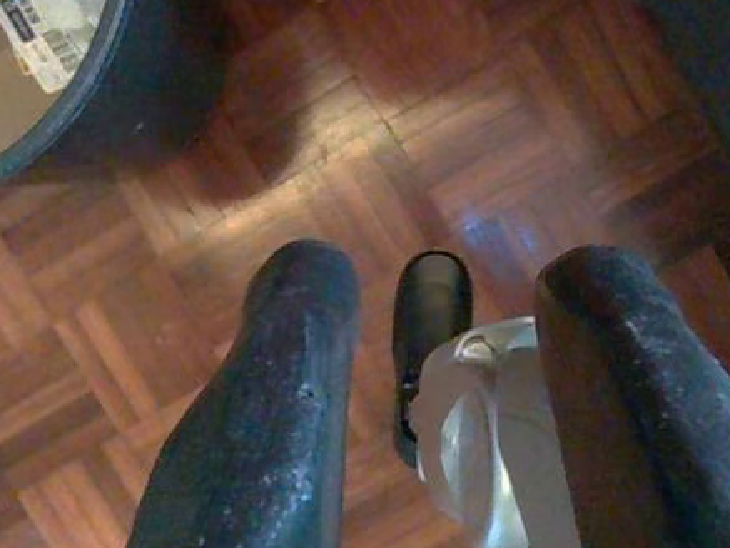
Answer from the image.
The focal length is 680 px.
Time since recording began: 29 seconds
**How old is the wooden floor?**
I can't tell the floor's age from the photo.

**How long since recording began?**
It has been 29 seconds since recording began.

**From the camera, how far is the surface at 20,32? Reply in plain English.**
Roughly 19.7 inches from the viewpoint.

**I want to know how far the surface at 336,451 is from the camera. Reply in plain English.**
I'd estimate 2.7 inches.

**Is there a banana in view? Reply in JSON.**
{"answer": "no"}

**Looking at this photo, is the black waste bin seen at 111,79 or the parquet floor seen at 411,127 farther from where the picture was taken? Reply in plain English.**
Probably the parquet floor.

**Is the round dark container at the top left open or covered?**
The round dark container is open at the top.

